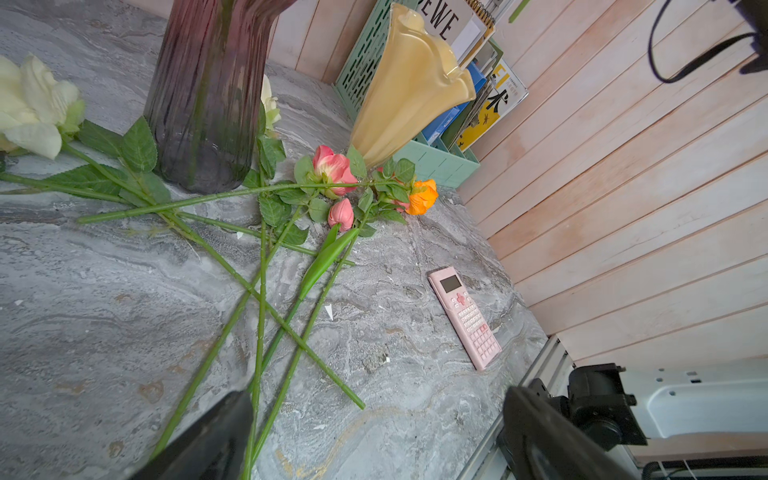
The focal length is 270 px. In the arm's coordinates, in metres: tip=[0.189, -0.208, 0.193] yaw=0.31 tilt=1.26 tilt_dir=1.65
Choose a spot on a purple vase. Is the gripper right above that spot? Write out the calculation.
Purple vase: at (201, 111)
Going straight down, the gripper lands at: (243, 452)
Gap right in the image ≈ -0.126 m
Gap up in the image ≈ 0.214 m
Image right, in the arm's axes = (cos(yaw), sin(yaw)) = (cos(0.31), sin(0.31)) = (0.952, 0.305)
Image up, in the arm's axes = (-sin(yaw), cos(yaw)) = (-0.305, 0.952)
Move = gap right · image right + gap up · image up = -0.126 · (0.952, 0.305) + 0.214 · (-0.305, 0.952) = (-0.185, 0.165) m
Target = tip + move = (0.189, -0.208) + (-0.185, 0.165) = (0.004, -0.043) m
Distance to move = √((-0.185)² + 0.165²) = 0.248 m
Lined up (within 0.02 m)? 0.248 ≥ 0.02, so no
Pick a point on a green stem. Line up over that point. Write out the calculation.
Green stem: at (161, 207)
Going straight down, the gripper lands at: (243, 452)
Gap right in the image ≈ -0.131 m
Gap up in the image ≈ 0.170 m
Image right, in the arm's axes = (cos(yaw), sin(yaw)) = (cos(0.31), sin(0.31)) = (0.952, 0.305)
Image up, in the arm's axes = (-sin(yaw), cos(yaw)) = (-0.305, 0.952)
Move = gap right · image right + gap up · image up = -0.131 · (0.952, 0.305) + 0.170 · (-0.305, 0.952) = (-0.177, 0.122) m
Target = tip + move = (0.189, -0.208) + (-0.177, 0.122) = (0.012, -0.086) m
Distance to move = √((-0.177)² + 0.122²) = 0.215 m
Lined up to begin with (within 0.02 m)? 0.215 ≥ 0.02, so no
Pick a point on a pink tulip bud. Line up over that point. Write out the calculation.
Pink tulip bud: at (340, 215)
Going straight down, the gripper lands at: (243, 452)
Gap right in the image ≈ 0.044 m
Gap up in the image ≈ 0.249 m
Image right, in the arm's axes = (cos(yaw), sin(yaw)) = (cos(0.31), sin(0.31)) = (0.952, 0.305)
Image up, in the arm's axes = (-sin(yaw), cos(yaw)) = (-0.305, 0.952)
Move = gap right · image right + gap up · image up = 0.044 · (0.952, 0.305) + 0.249 · (-0.305, 0.952) = (-0.034, 0.250) m
Target = tip + move = (0.189, -0.208) + (-0.034, 0.250) = (0.155, 0.042) m
Distance to move = √((-0.034)² + 0.250²) = 0.252 m
Lined up to begin with (within 0.02 m)? 0.252 ≥ 0.02, so no
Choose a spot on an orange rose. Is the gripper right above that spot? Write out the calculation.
Orange rose: at (422, 199)
Going straight down, the gripper lands at: (243, 452)
Gap right in the image ≈ 0.196 m
Gap up in the image ≈ 0.365 m
Image right, in the arm's axes = (cos(yaw), sin(yaw)) = (cos(0.31), sin(0.31)) = (0.952, 0.305)
Image up, in the arm's axes = (-sin(yaw), cos(yaw)) = (-0.305, 0.952)
Move = gap right · image right + gap up · image up = 0.196 · (0.952, 0.305) + 0.365 · (-0.305, 0.952) = (0.075, 0.407) m
Target = tip + move = (0.189, -0.208) + (0.075, 0.407) = (0.264, 0.199) m
Distance to move = √(0.075² + 0.407²) = 0.414 m
Lined up (within 0.02 m)? 0.414 ≥ 0.02, so no
